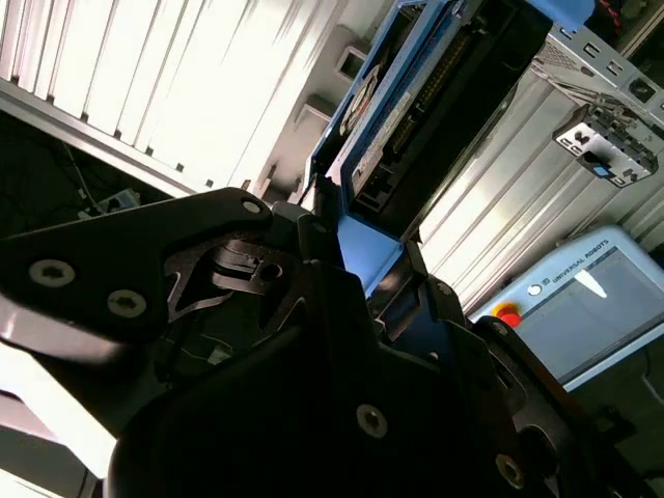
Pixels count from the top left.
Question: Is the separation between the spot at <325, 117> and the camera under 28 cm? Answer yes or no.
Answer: No.

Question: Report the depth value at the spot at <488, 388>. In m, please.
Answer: 0.087 m.

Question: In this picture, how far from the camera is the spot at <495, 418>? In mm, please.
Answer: 80 mm.

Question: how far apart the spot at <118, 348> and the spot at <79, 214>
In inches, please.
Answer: 64.2 in.

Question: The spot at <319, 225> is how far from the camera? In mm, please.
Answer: 117 mm.

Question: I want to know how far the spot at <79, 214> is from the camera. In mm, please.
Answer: 1442 mm.

